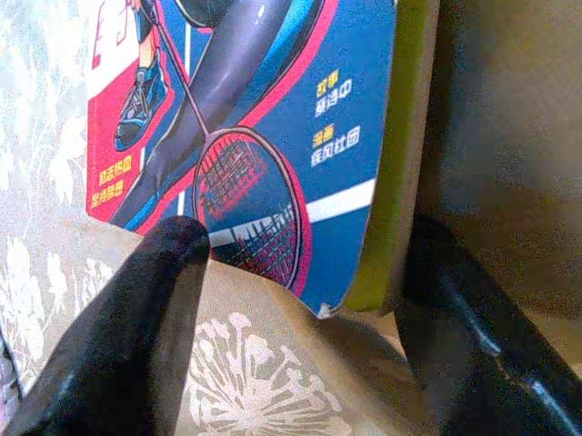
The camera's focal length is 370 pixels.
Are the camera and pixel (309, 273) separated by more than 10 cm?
Nope

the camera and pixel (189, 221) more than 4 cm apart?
Yep

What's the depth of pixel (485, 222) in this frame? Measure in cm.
About 7.7 cm

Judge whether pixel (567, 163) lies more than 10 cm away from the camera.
Nope

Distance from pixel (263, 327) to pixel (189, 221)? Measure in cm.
About 4.8 cm

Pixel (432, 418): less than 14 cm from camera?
Yep

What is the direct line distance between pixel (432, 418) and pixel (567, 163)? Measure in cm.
About 5.9 cm

